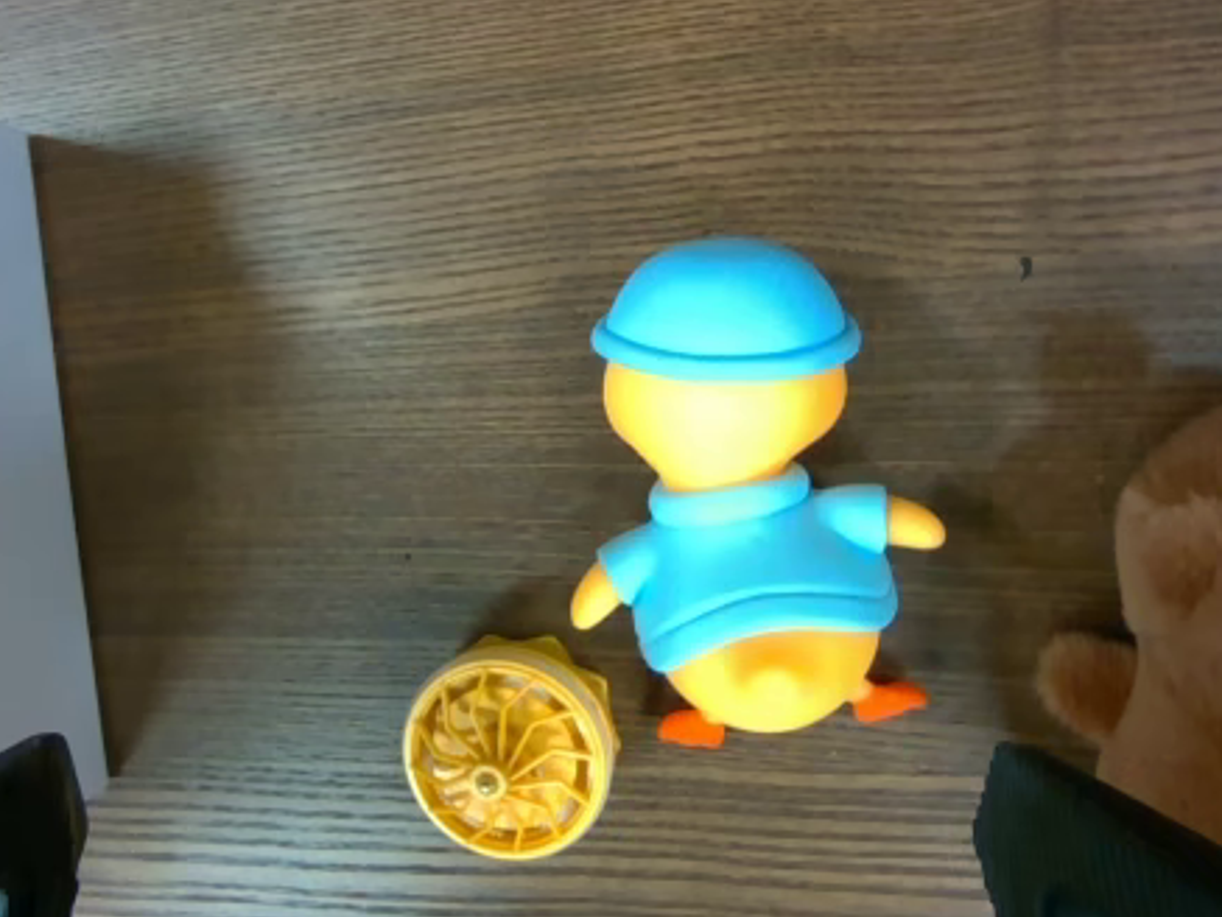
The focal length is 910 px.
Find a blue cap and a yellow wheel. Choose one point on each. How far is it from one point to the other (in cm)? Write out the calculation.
Blue cap: pixel (728, 314), depth: about 17.3 cm
Yellow wheel: pixel (510, 742), depth: about 21.3 cm
Difference in the image plane: about 10.4 cm
Depth difference = 21.3 - 17.3 = 4.0 cm
Distance = sqrt(difference in the image plane^2 + depth difference^2) = sqrt(10.4^2 + 4.0^2) = 11.1 cm
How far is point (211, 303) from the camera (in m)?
0.246
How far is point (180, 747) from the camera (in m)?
0.260
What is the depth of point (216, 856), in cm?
26.0
